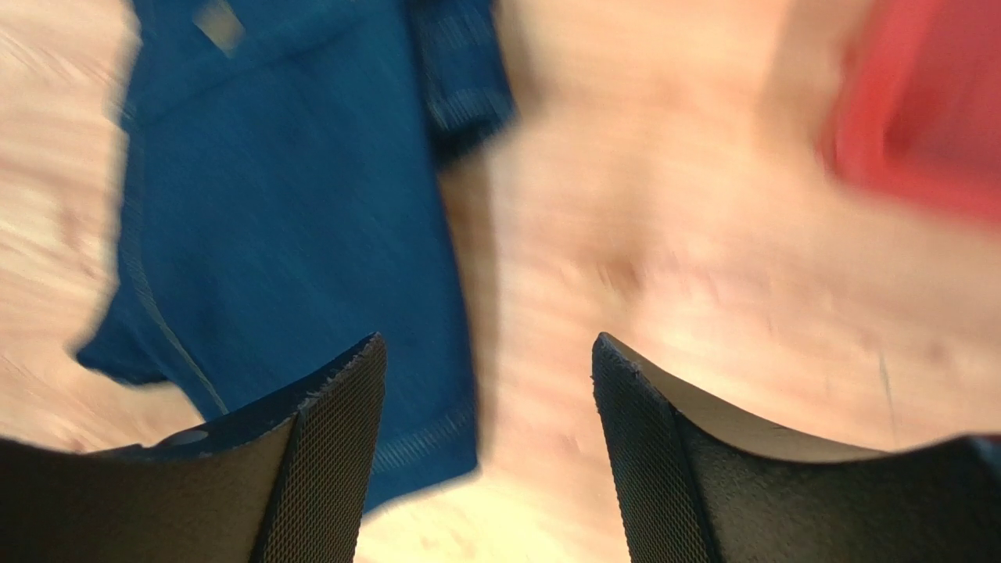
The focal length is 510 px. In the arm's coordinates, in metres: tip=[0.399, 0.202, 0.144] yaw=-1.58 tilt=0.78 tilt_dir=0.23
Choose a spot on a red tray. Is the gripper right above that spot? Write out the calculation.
Red tray: pixel (912, 134)
Spot straight below the gripper: (548, 282)
Error right in the picture: about 0.160 m
Error up in the picture: about 0.070 m
Picture right, in the arm's axes = (cos(yaw), sin(yaw)) = (cos(-1.58), sin(-1.58)) = (-0.009, -1.000)
Picture up, in the arm's axes = (-sin(yaw), cos(yaw)) = (1.000, -0.009)
Move = error right * picture right + error up * picture up = 0.160 * (-0.009, -1.000) + 0.070 * (1.000, -0.009) = (0.069, -0.161) m
Goal = tip + move = (0.399, 0.202) + (0.069, -0.161) = (0.468, 0.041) m
Length of the move = sqrt(0.069^2 + (-0.161)^2) = 0.175 m
Lined up (within 0.02 m)? 0.175 >= 0.02, so no
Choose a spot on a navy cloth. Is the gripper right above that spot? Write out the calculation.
Navy cloth: pixel (293, 127)
Spot straight below the gripper: (548, 282)
Error right in the picture: about -0.117 m
Error up in the picture: about 0.079 m
Picture right, in the arm's axes = (cos(yaw), sin(yaw)) = (cos(-1.58), sin(-1.58)) = (-0.009, -1.000)
Picture up, in the arm's axes = (-sin(yaw), cos(yaw)) = (1.000, -0.009)
Move = error right * picture right + error up * picture up = -0.117 * (-0.009, -1.000) + 0.079 * (1.000, -0.009) = (0.080, 0.116) m
Goal = tip + move = (0.399, 0.202) + (0.080, 0.116) = (0.479, 0.318) m
Length of the move = sqrt(0.080^2 + 0.116^2) = 0.141 m
Lined up (within 0.02 m)? 0.141 >= 0.02, so no
